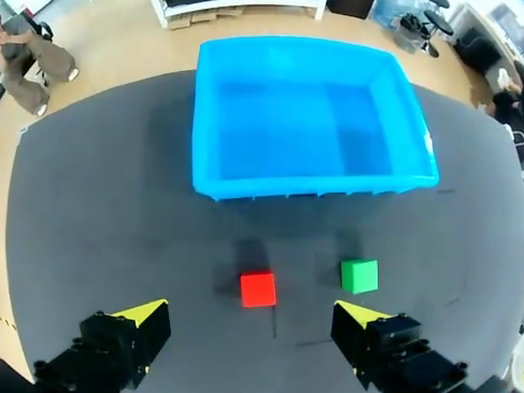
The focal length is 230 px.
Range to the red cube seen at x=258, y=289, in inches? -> 7.7 inches
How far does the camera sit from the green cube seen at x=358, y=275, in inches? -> 7.6 inches
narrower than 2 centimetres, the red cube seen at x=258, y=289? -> no
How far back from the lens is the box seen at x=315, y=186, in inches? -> 6.7 inches
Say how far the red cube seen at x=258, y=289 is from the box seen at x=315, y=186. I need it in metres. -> 0.100 metres
